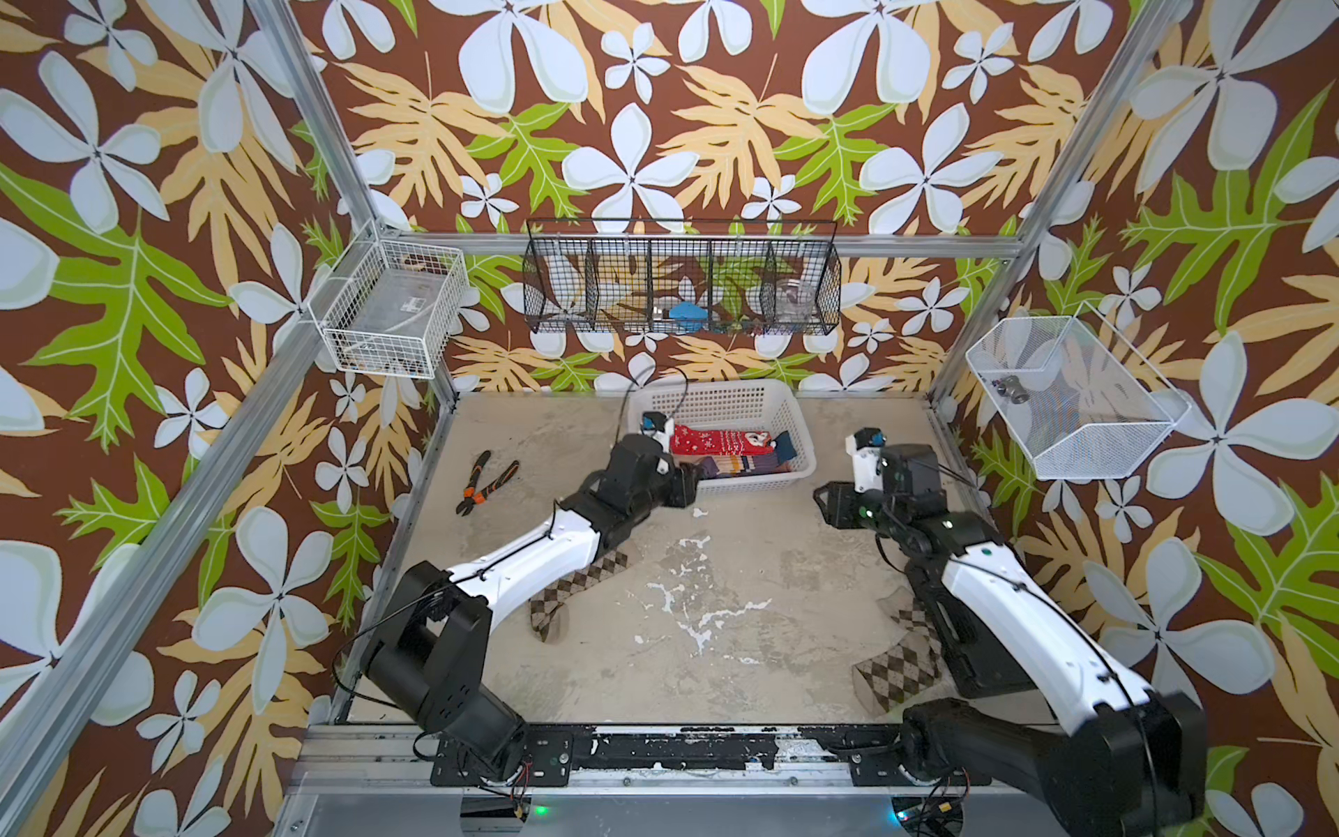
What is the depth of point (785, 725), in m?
0.79
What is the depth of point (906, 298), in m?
1.06
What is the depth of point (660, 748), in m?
0.77
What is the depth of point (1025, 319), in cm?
95.3
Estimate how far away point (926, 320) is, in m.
1.10
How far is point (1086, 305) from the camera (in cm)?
81.5
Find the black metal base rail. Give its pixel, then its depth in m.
(551, 759), 0.752 m
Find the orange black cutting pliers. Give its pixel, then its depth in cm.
(470, 496), 103.4 cm
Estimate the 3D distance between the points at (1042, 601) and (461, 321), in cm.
109.7
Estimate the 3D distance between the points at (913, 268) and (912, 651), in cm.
71.5
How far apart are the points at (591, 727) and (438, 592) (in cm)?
43.0
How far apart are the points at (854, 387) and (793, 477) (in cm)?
40.0
